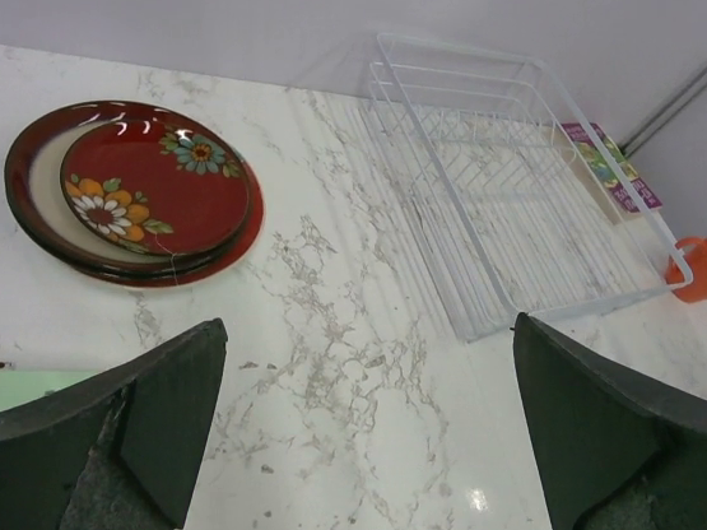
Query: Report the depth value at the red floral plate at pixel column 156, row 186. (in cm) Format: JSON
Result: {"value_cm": 46.8}
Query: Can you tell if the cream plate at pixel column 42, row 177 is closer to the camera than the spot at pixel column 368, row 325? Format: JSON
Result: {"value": true}
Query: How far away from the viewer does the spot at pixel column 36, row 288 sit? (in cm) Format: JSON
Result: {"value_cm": 42.8}
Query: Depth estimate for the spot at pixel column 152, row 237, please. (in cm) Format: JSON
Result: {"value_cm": 43.6}
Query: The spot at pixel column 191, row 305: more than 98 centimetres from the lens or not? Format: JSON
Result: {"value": false}
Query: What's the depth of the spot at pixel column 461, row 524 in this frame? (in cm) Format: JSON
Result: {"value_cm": 44.4}
